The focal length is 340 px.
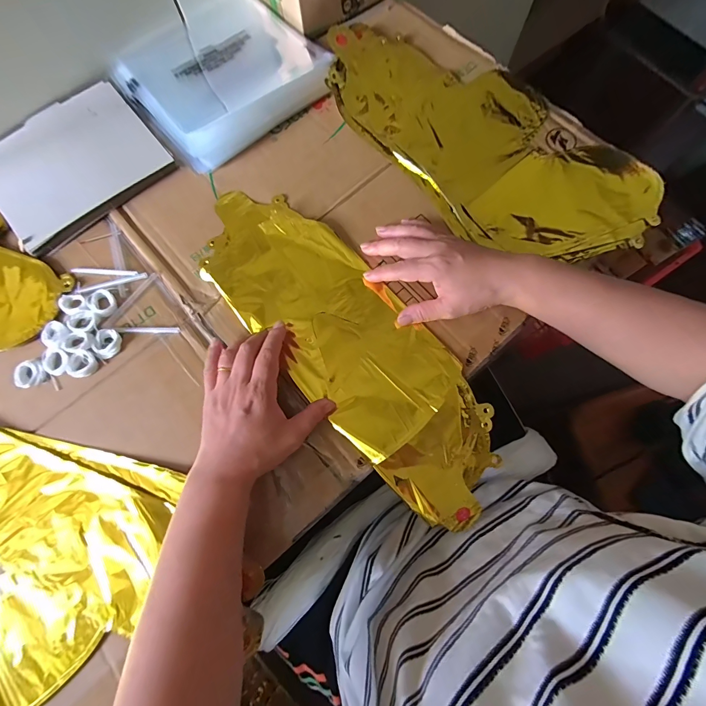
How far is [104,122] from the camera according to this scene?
441 mm

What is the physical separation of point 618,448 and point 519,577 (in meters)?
0.57

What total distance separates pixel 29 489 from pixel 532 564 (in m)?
0.46

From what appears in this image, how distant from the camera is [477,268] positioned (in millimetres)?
326

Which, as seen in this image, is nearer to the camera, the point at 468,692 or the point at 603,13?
the point at 468,692

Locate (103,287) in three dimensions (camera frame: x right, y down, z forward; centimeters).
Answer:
(-28.0, -7.3, 38.2)

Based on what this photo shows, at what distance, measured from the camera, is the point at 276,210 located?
1.317 ft

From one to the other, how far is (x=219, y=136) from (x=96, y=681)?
22.42 inches

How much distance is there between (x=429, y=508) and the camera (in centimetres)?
33.5

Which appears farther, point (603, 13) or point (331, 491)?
point (603, 13)

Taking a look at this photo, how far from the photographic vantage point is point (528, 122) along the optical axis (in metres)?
0.44

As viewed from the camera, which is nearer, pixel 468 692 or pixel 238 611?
pixel 468 692

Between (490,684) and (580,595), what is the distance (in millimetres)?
75

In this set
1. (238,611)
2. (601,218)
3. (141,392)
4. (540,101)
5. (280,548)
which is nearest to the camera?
(238,611)

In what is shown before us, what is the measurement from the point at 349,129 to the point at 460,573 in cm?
51.3

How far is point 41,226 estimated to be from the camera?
0.40m

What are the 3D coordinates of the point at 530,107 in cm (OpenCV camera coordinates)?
(23.2, -32.0, 44.3)

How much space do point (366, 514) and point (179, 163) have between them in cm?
51.9

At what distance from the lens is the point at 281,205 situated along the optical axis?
40.6cm

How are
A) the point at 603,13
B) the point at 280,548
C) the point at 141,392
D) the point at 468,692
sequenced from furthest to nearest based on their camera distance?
the point at 603,13
the point at 141,392
the point at 280,548
the point at 468,692

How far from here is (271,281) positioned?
382 mm

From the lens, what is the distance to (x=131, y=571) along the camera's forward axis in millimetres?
306

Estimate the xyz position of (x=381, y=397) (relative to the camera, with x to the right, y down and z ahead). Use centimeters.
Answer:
(3.0, 4.6, 35.1)
